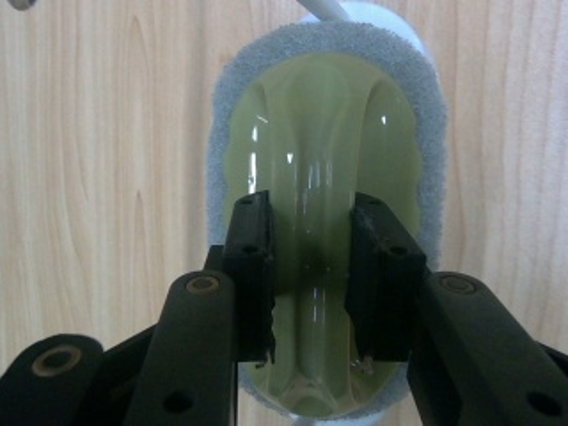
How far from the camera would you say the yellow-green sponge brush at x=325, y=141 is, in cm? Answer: 9.5cm, roughly.
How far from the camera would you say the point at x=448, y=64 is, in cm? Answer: 14.8cm, roughly.
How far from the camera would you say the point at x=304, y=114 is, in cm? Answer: 9.6cm, roughly.
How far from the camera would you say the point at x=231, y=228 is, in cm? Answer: 8.6cm, roughly.
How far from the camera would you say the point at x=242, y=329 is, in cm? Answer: 8.0cm, roughly.
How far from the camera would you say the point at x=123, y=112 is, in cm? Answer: 22.1cm, roughly.
